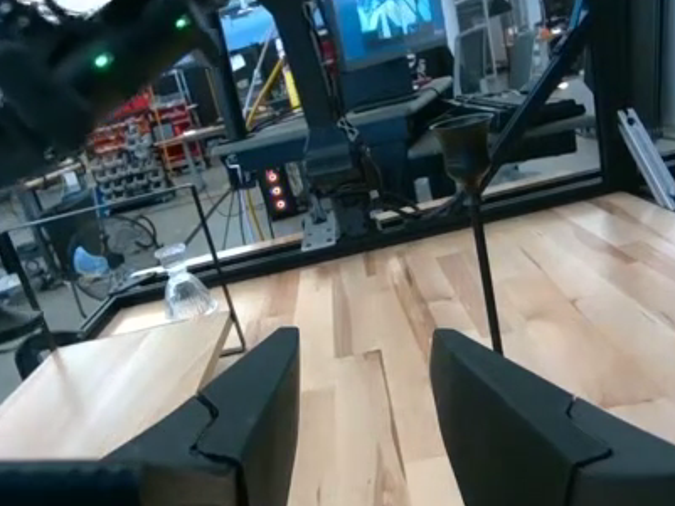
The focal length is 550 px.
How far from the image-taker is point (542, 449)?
65mm

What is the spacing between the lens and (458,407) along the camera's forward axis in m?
0.091

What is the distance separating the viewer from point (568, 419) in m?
0.069

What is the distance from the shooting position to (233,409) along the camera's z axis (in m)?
0.070

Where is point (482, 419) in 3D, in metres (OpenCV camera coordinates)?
(0.021, 0.025, 0.082)

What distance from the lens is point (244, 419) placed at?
2.66 inches

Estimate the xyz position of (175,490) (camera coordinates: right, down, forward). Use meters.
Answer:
(-0.012, 0.018, 0.041)

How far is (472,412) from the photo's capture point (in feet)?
0.279

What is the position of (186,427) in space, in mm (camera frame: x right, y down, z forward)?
(-18, 21, 65)

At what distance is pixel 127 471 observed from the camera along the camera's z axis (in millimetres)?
34

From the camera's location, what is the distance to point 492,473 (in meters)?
0.079

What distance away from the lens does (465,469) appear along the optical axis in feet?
0.291
